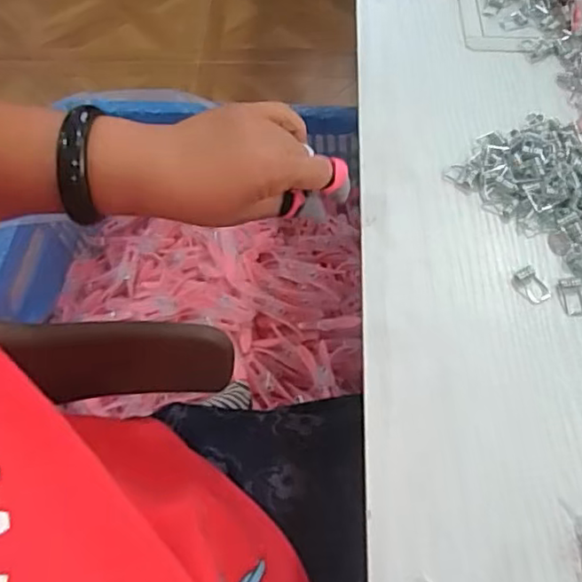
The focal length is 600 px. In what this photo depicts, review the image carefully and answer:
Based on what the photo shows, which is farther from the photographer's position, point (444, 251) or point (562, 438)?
point (444, 251)

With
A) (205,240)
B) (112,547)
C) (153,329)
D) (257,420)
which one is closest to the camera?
(112,547)

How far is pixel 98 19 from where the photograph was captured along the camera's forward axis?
5.411ft

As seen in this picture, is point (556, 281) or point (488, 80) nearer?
point (556, 281)

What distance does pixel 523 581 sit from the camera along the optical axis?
0.311 meters

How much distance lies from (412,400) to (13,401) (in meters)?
0.195

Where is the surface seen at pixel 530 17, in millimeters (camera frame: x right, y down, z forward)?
(212, -241, 471)

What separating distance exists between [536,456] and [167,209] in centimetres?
25.1

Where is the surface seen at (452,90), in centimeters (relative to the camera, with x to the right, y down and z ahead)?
(13.0, -16.2, 45.2)

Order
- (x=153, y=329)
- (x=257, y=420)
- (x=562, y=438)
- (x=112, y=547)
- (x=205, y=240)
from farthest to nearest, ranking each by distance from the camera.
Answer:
(x=205, y=240) → (x=257, y=420) → (x=153, y=329) → (x=562, y=438) → (x=112, y=547)

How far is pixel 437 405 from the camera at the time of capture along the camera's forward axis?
0.350 m

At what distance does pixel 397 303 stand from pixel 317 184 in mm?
90

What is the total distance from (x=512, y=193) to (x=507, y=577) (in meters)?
0.221

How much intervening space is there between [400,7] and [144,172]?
0.290 meters

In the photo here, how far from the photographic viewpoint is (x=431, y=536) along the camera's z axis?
323mm

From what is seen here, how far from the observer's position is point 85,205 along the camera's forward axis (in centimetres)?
37.8

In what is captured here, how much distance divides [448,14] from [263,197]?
0.263 meters

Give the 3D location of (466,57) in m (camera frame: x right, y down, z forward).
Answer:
(0.148, -0.199, 0.467)

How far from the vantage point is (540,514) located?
12.62 inches

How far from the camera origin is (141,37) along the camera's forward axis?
161.9 centimetres

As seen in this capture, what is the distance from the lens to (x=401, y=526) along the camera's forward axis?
326 millimetres

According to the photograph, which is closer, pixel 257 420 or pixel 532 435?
pixel 532 435

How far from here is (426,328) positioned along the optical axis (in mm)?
368
